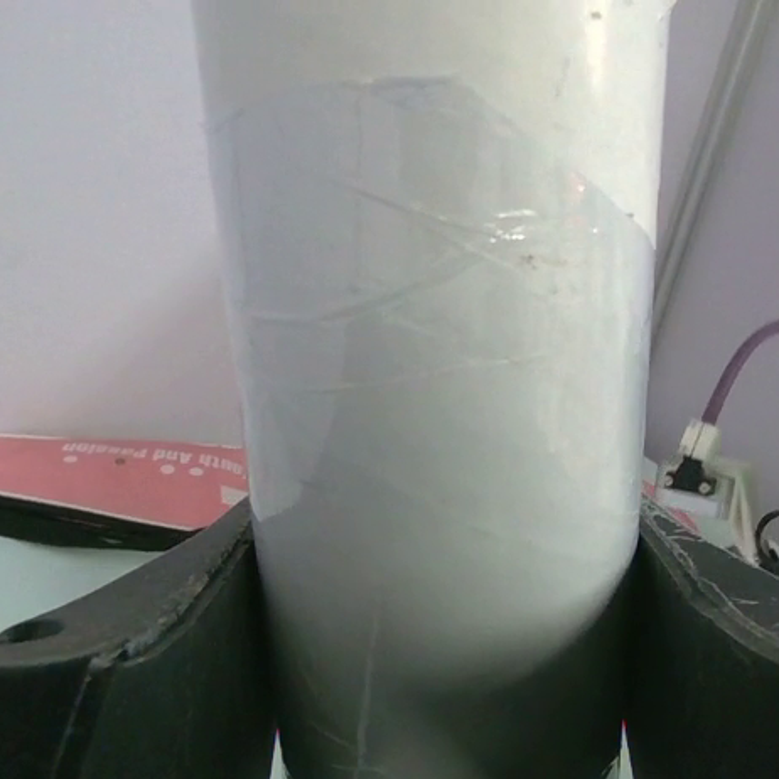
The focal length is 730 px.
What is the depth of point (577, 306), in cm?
8.2
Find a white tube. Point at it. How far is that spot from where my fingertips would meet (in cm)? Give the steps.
Where the fingertips would meet: at (458, 493), depth: about 14.9 cm
White tube: at (432, 130), depth: about 7.2 cm
Forward = object depth - fingertip depth = 7.2 - 14.9 = -7.7 cm
Right of the fingertips: about -0.1 cm
Down from the fingertips: about -4.5 cm
Straight-line distance = sqrt(forward^2 + right^2 + down^2) = sqrt((-7.7)^2 + (-0.1)^2 + (-4.5)^2) = 8.9 cm
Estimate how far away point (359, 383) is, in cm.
8.0
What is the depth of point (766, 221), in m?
0.896
